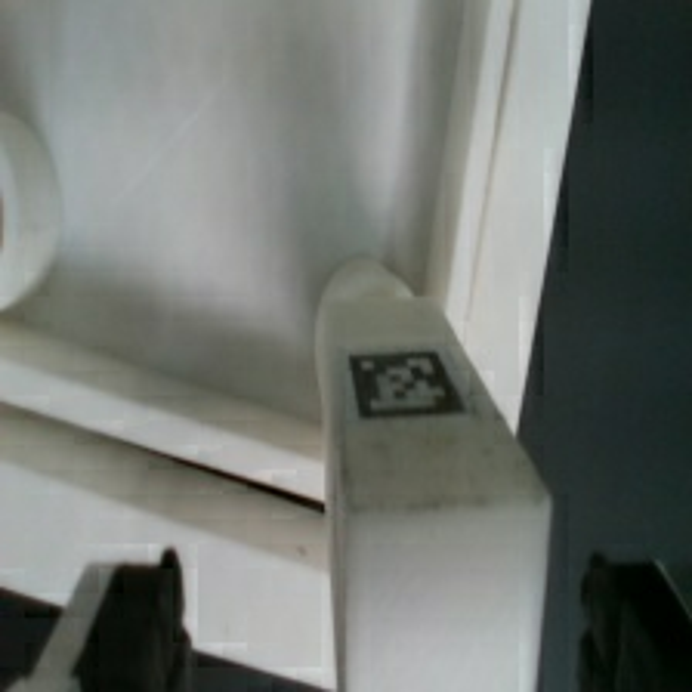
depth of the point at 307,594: 0.147 m
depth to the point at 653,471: 0.191 m
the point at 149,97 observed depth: 0.152 m
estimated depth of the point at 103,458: 0.139 m
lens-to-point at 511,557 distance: 0.076 m
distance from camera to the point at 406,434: 0.086 m
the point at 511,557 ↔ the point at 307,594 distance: 0.084 m
